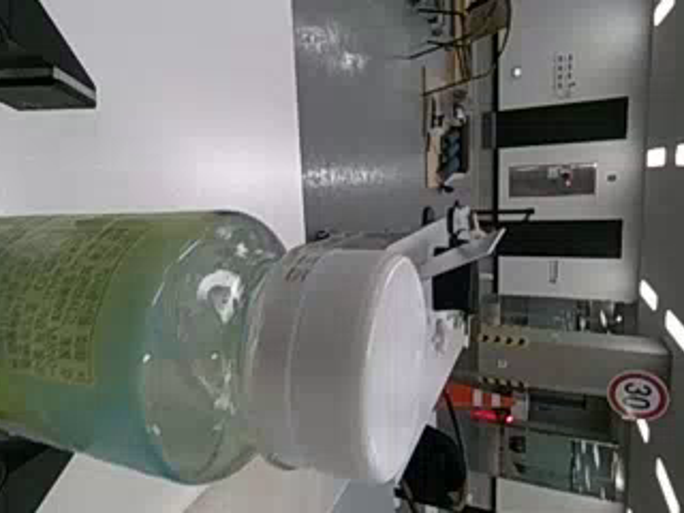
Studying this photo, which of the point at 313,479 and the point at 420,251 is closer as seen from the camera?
the point at 313,479

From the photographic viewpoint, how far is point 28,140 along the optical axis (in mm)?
198

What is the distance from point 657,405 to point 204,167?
492.6cm

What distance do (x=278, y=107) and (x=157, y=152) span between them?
0.158m

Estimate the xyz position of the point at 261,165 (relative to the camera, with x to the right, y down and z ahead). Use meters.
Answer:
(-0.067, -0.075, 0.379)

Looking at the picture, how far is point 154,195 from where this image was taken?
0.884 feet

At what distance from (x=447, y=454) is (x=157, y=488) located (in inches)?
61.79

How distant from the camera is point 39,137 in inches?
7.95

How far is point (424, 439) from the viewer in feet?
5.478

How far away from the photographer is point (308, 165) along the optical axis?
8.219 feet

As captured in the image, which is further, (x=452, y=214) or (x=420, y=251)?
(x=452, y=214)

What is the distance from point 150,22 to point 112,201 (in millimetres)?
112

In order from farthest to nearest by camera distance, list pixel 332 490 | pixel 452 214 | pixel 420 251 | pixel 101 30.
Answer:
pixel 452 214 > pixel 420 251 > pixel 332 490 > pixel 101 30

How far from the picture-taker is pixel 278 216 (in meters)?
0.404

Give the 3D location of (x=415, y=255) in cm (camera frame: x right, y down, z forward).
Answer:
(19.6, -0.3, 126.5)

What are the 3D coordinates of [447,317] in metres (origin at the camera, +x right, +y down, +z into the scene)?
(0.368, 0.214, 1.659)

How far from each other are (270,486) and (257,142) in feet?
0.844

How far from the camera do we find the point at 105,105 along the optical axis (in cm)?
23.6

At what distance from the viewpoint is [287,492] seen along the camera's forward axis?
302 mm

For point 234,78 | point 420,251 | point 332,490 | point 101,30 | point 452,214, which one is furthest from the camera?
point 452,214

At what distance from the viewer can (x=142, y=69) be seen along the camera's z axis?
0.258 meters

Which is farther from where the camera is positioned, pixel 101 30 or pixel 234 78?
pixel 234 78

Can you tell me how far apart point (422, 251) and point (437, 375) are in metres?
0.461
